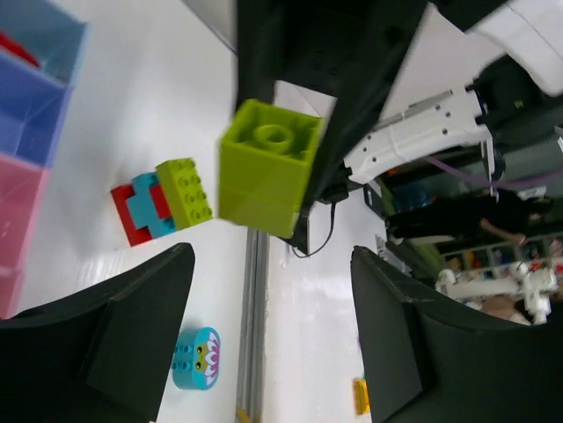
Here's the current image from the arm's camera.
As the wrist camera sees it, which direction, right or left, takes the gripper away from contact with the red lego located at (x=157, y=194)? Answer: right
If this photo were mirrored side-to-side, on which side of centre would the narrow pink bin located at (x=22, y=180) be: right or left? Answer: right
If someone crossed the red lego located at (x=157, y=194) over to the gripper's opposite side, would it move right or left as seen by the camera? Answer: right
